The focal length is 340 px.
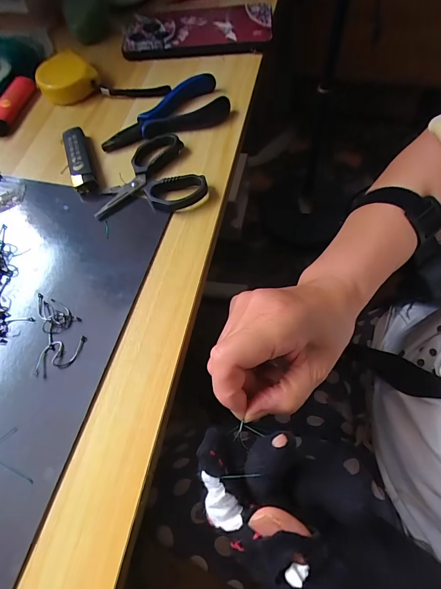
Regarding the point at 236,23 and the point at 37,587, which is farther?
the point at 236,23

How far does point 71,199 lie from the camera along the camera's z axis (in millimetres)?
285

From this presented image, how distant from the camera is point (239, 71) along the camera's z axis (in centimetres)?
38.9

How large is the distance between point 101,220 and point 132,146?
0.271ft

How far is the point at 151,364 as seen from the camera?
220 mm

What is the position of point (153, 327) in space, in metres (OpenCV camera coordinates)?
(-0.046, 0.022, 0.231)

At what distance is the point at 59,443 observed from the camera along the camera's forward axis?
0.657 feet

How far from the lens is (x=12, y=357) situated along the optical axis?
8.91 inches

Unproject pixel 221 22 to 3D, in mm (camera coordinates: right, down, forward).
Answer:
(1, -303, 374)

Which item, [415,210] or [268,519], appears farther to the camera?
[415,210]

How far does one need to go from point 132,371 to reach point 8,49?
424mm

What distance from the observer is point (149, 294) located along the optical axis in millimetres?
241

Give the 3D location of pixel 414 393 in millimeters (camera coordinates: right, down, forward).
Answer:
(193, 98, 333)

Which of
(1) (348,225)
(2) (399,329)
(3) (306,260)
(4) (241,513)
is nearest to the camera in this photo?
(4) (241,513)

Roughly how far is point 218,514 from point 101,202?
242 millimetres

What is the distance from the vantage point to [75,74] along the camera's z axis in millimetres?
346

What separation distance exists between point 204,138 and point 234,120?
35 mm

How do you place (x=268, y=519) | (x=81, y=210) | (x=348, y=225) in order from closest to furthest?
1. (x=268, y=519)
2. (x=81, y=210)
3. (x=348, y=225)

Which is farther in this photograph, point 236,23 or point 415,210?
point 236,23

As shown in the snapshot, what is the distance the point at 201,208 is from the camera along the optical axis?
0.895ft

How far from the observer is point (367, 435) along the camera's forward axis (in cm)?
40.2

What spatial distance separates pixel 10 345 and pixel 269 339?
0.18m

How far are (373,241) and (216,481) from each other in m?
0.22
